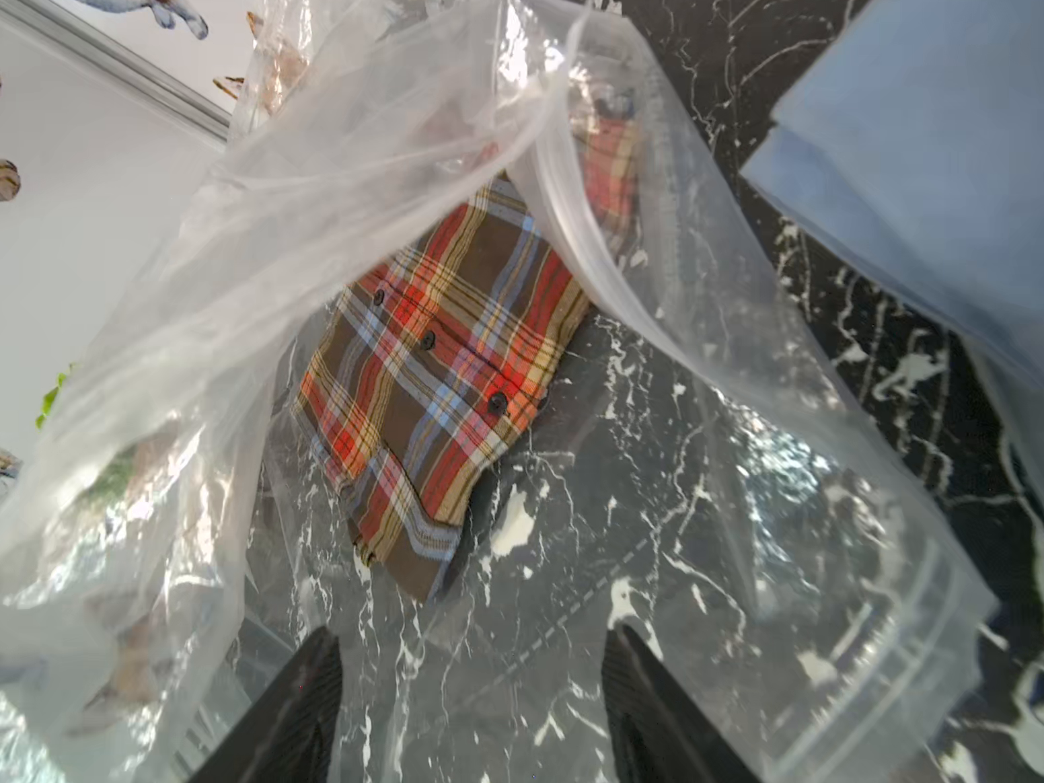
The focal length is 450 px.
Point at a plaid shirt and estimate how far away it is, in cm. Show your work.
Location: (449, 331)
Edge pixels: (348, 514), (524, 204)
Apparent size = √((524 - 348)² + (514 - 204)²) = 356 px
True size ≈ 24.3 cm
Depth = focal length × true size / apparent size = 450 × 24.3 / 356 = 30.7 cm
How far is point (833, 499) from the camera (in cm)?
17.7
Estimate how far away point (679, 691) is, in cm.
7.1
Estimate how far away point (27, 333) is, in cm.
52.0
